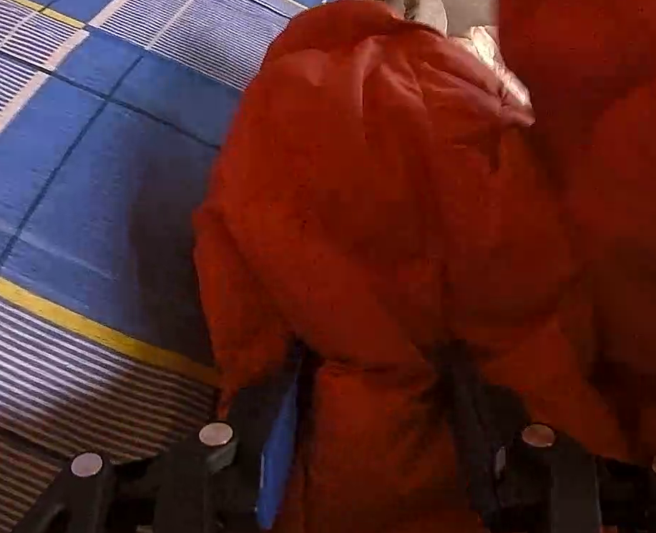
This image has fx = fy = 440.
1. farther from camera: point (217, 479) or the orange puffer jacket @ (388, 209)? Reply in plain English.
Measured from the camera, the farther of point (217, 479) and the orange puffer jacket @ (388, 209) is the orange puffer jacket @ (388, 209).
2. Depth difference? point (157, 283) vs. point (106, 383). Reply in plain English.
Relative to the camera, point (157, 283) is deeper than point (106, 383) by 2.9 centimetres.
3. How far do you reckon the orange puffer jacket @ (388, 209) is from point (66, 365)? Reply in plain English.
Measured point to point, the orange puffer jacket @ (388, 209) and point (66, 365) are 11.6 centimetres apart.
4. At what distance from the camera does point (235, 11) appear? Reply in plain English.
The camera's distance to point (235, 11) comes out to 27.9 centimetres.
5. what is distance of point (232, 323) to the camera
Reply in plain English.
The distance between the lens and point (232, 323) is 12.3 centimetres.
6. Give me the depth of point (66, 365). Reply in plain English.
The estimated depth of point (66, 365) from the camera is 12.8 centimetres.
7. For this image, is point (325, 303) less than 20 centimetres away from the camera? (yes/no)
yes
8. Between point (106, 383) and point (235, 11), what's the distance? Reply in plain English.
The segment joining point (106, 383) and point (235, 11) has a length of 26.8 centimetres.
